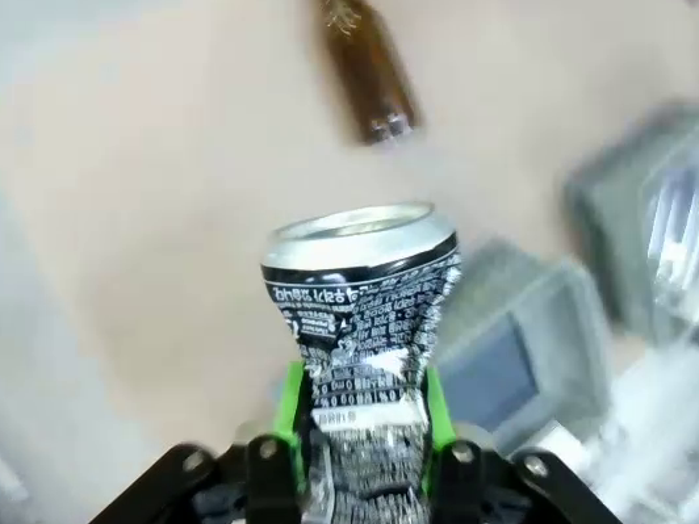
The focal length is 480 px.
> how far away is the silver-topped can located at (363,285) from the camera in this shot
~11.7 centimeters
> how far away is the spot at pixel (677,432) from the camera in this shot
~84.2 centimeters
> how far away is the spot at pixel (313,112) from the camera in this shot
~39.8 centimeters
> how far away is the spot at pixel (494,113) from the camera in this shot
~44.6 centimeters
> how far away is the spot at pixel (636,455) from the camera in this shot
~79.5 centimeters
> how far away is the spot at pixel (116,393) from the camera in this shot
~38.8 centimeters
